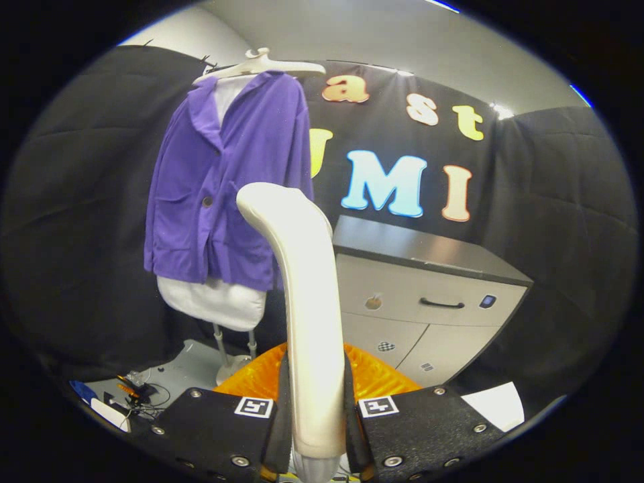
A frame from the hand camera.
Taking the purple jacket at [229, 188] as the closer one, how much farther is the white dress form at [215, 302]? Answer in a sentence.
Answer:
The front-to-back separation from the purple jacket at [229, 188] back to the white dress form at [215, 302] is 0.060 m.
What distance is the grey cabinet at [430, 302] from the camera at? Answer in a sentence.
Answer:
In this image, the depth of the grey cabinet at [430, 302] is roughly 0.416 m.
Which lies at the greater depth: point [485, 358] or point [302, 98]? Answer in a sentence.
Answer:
Of the pair point [485, 358] and point [302, 98], the one farther out is point [485, 358].
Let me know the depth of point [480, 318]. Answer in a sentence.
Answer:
Relative to the camera, point [480, 318] sits at a depth of 0.423 m.
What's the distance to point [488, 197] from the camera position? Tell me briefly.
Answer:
The range from the camera to point [488, 197] is 0.846 m.
